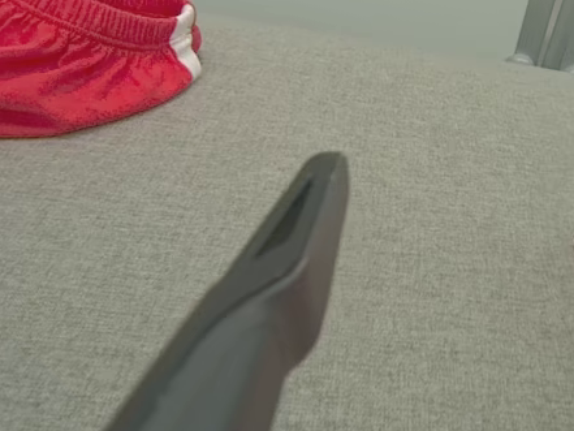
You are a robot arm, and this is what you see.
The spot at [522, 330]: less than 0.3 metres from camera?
Yes.
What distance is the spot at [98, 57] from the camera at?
0.320 metres.
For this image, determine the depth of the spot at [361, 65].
0.398 metres.
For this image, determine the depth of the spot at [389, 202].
0.288 metres.
